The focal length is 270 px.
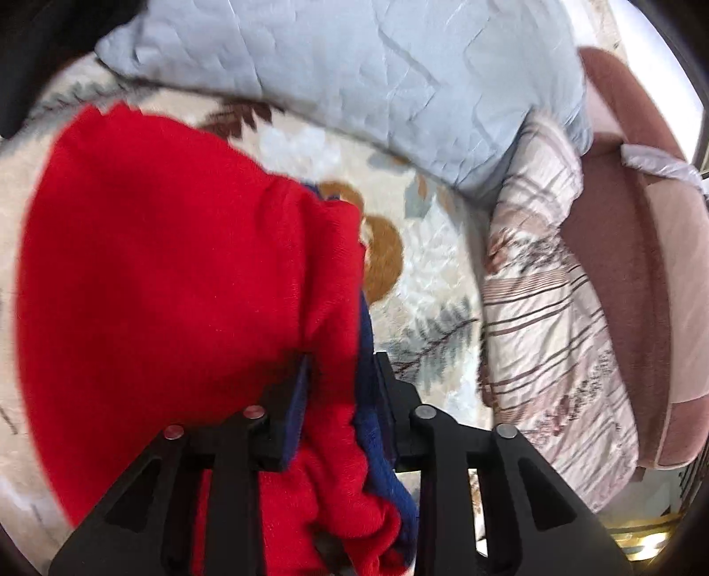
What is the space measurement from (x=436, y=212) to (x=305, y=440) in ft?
0.877

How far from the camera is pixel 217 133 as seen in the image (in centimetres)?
16.1

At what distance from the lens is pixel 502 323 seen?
0.289 m

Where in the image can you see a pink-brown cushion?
(629,266)

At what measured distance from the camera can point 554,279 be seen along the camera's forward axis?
0.310m

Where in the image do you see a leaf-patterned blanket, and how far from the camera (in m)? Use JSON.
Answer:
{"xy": [426, 284], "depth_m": 0.255}

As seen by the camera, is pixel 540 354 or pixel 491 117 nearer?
pixel 491 117

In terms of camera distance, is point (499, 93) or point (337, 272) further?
point (499, 93)

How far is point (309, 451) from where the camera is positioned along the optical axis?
0.353ft

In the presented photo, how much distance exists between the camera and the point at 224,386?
9.8 centimetres

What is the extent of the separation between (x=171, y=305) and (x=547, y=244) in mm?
437

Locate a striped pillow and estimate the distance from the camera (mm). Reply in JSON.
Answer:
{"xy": [545, 310], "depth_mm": 295}

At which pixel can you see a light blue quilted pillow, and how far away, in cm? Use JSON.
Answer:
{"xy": [377, 75], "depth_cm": 16.5}

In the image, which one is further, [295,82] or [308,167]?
[308,167]

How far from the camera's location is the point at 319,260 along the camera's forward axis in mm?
122

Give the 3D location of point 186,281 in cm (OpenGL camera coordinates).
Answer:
(-6.2, 0.4, -9.8)

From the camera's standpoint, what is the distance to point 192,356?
3.70 inches

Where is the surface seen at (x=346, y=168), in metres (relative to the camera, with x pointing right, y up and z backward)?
(0.005, 0.108, -0.225)

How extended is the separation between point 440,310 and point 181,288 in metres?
0.230

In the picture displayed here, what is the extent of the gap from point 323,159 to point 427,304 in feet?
0.531

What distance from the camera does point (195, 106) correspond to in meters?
0.151
